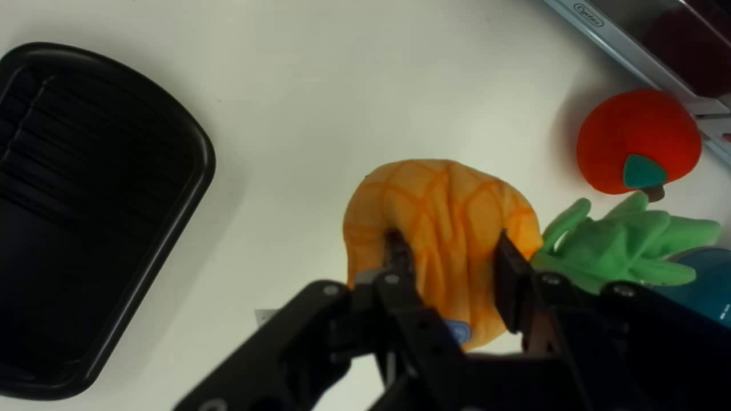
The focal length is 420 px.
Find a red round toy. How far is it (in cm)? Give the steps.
Pixel: (634, 131)
Endpoints: (626, 92), (646, 186)
Span in the image = √((646 - 626)² + (186 - 92)²) = 96 px
Actual span ≈ 7.2 cm
Distance from the camera = focal length × actual span / span in the image = 420 × 7.2 / 96 = 31.5 cm
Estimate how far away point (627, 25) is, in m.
0.28
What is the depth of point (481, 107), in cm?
34.9
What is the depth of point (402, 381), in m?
0.09
